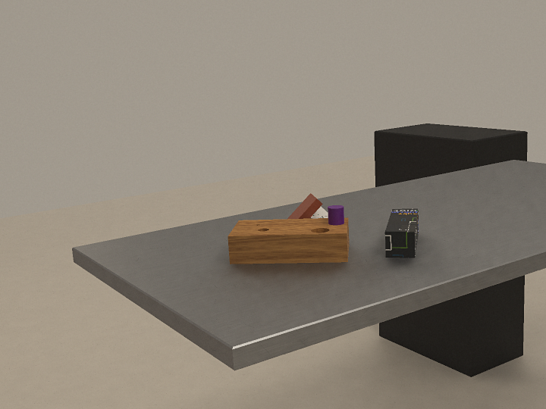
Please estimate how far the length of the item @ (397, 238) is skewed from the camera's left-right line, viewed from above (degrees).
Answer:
About 77 deg
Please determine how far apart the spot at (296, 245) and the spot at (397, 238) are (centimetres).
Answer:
About 16.0 cm
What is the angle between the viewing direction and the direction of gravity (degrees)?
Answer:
About 78 deg
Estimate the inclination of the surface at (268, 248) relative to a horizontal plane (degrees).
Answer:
About 90 deg
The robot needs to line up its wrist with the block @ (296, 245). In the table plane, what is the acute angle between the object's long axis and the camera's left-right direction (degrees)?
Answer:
About 7 deg
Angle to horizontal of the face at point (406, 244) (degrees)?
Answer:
About 90 deg
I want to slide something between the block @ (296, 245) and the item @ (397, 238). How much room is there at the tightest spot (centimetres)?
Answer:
About 5.9 cm
